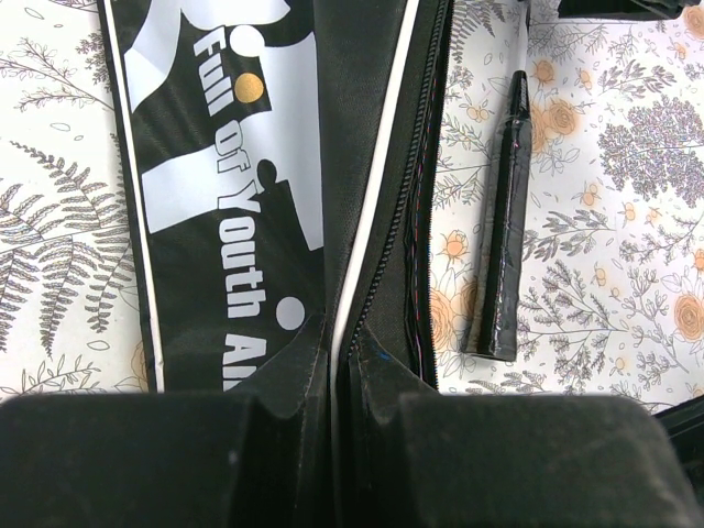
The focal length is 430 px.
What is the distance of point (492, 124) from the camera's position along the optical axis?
312 mm

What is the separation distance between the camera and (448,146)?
0.966ft

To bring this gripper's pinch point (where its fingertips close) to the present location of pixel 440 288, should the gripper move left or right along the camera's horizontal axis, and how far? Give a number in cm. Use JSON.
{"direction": "right", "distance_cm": 6.4}

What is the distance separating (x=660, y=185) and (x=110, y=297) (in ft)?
1.421

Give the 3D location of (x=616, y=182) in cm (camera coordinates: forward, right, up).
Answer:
(35.2, 22.5, 7.1)

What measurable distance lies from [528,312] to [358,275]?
0.730ft

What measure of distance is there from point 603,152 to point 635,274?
0.338ft

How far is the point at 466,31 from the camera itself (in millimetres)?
315

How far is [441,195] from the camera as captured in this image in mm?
287

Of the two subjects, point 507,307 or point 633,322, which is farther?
point 633,322

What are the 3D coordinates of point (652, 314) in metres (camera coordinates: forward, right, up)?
(0.347, 0.252, -0.037)

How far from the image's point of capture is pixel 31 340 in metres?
0.194

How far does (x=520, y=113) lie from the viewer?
29.5 centimetres

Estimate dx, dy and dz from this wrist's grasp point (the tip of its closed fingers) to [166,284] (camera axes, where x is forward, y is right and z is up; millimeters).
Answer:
(53, -82, 10)

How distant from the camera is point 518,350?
0.293 meters

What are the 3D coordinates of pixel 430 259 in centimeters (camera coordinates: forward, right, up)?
(27.5, 5.5, 0.6)

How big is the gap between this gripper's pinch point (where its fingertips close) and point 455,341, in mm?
149

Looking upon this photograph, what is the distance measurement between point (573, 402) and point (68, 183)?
9.34 inches

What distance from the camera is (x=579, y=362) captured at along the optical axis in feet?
1.021

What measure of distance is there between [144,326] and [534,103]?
0.313m

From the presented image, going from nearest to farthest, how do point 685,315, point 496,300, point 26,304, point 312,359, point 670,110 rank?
point 312,359, point 26,304, point 496,300, point 685,315, point 670,110

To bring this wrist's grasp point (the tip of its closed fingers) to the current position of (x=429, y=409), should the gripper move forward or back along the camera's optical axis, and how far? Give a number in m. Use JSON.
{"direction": "back", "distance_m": 0.112}

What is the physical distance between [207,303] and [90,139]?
0.106m

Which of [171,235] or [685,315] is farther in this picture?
[685,315]

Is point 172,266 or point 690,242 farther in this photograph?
point 690,242

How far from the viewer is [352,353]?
0.109 m

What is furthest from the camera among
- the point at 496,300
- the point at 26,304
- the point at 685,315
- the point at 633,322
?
the point at 685,315
